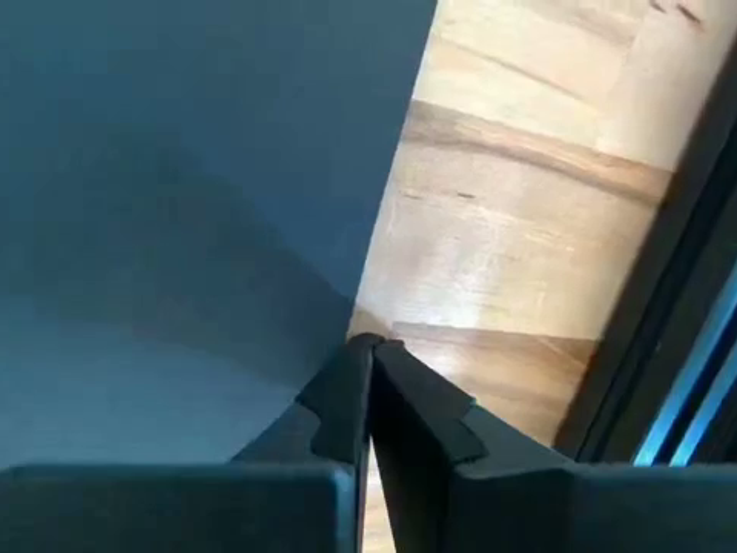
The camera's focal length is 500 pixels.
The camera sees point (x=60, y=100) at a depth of 8 centimetres.
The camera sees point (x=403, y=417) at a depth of 8 centimetres.
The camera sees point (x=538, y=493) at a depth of 4 centimetres.
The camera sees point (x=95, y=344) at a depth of 9 centimetres.
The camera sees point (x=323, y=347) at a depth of 11 centimetres.
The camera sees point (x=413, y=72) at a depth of 9 centimetres.
